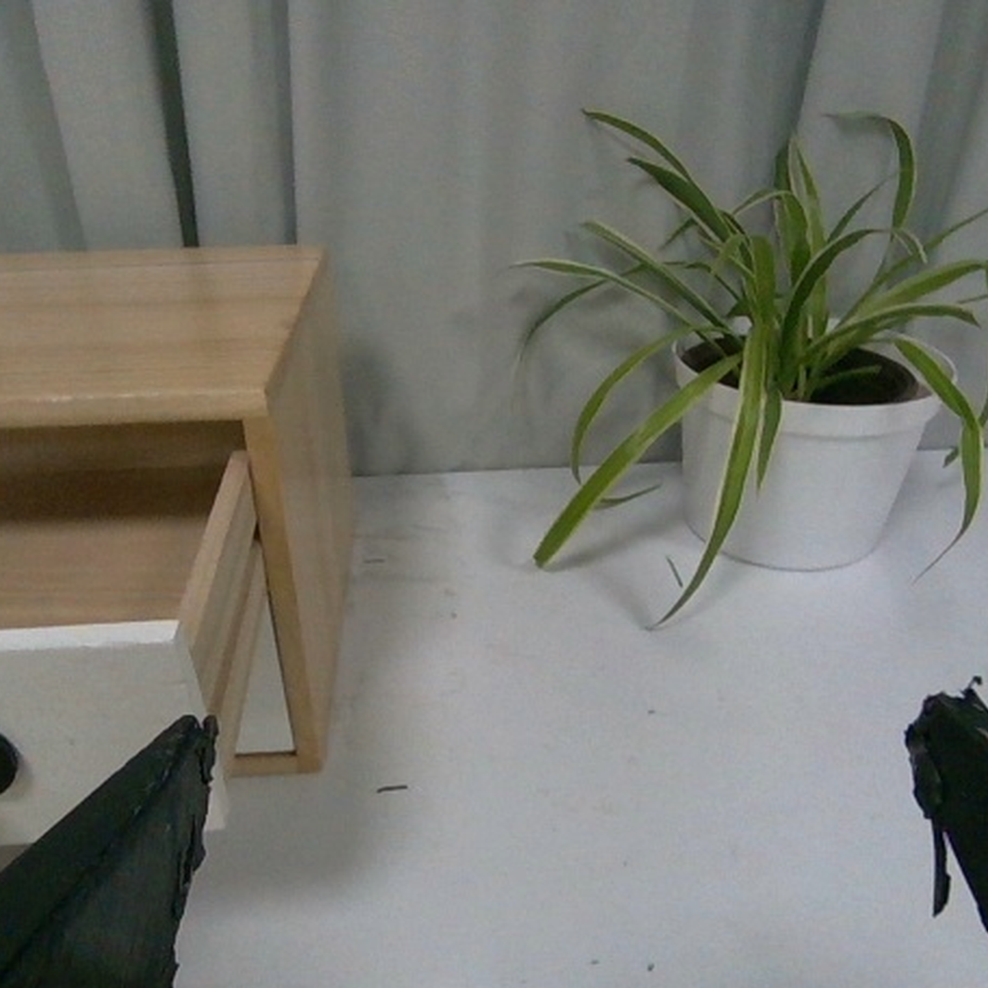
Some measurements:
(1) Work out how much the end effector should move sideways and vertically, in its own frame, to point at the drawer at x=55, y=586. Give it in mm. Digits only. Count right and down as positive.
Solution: [-182, 137]
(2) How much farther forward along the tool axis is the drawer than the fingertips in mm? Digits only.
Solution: 233
